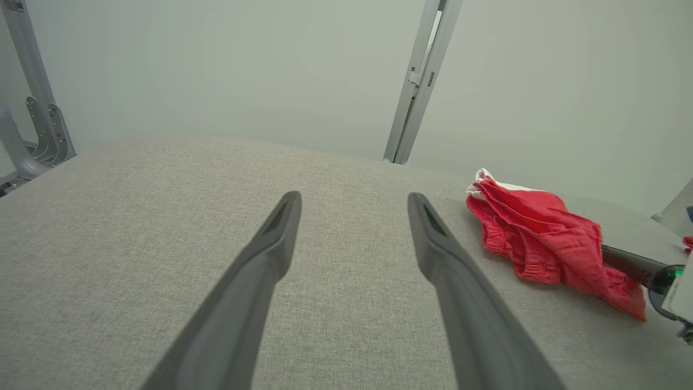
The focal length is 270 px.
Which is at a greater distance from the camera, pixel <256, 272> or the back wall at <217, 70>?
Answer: The back wall at <217, 70>.
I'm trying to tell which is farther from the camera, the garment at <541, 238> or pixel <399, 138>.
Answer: Pixel <399, 138>.
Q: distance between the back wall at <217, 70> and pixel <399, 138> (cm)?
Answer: 52.1 centimeters.
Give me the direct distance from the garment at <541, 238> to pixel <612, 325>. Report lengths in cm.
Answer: 11.4 centimeters.
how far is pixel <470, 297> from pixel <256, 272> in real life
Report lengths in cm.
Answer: 5.5 centimeters.
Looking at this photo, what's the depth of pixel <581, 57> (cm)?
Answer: 63.9 centimeters.
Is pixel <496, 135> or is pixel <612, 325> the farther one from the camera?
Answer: Pixel <496, 135>.
